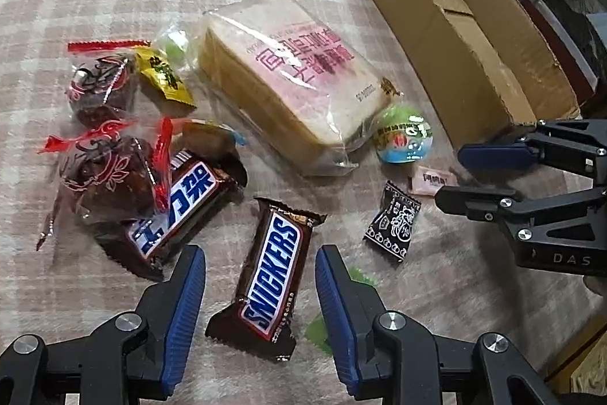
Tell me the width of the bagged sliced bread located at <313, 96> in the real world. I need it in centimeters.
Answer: 11.4
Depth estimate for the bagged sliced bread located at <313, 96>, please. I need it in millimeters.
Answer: 185
